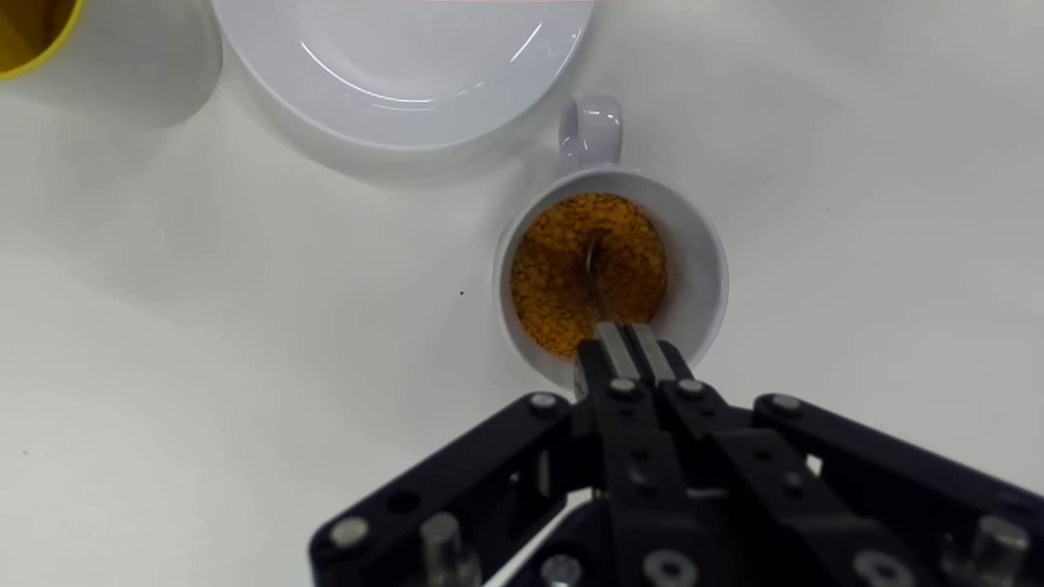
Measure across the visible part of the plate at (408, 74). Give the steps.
True size: about 15.1 cm
Opposite edges: (253, 75), (559, 75)
Apparent size = 559 - 253 = 306 px
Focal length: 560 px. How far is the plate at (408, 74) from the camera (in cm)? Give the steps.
Depth = focal length * true size / apparent size = 560 * 15.1 / 306 = 27.6 cm
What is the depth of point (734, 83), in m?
0.30
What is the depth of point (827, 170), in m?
0.30
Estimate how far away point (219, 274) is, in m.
0.30
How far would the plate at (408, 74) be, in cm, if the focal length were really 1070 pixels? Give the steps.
Depth = focal length * true size / apparent size = 1070 * 15.1 / 306 = 52.8 cm
